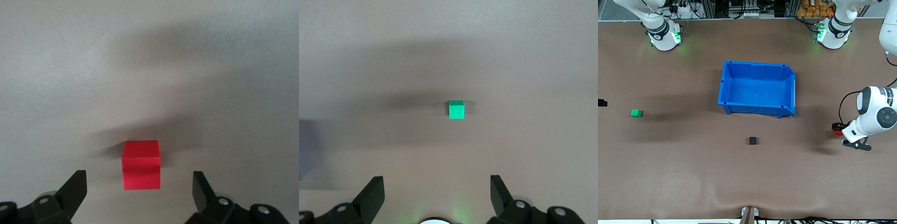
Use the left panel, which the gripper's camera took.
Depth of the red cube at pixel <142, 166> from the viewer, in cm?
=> Roughly 15.7 cm
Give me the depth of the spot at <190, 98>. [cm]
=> Roughly 16.8 cm
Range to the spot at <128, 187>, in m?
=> Roughly 0.162 m
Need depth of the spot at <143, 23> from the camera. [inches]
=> Roughly 5.9 in
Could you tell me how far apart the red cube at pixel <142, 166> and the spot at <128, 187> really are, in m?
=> Roughly 0.025 m
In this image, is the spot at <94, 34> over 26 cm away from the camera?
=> No
